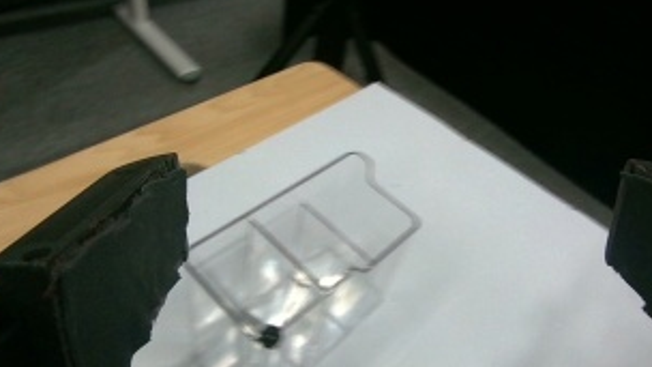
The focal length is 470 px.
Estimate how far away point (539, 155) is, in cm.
142.2
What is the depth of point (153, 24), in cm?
170.8
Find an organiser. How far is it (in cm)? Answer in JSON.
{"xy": [288, 269], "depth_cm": 23.6}
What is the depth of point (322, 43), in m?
1.481
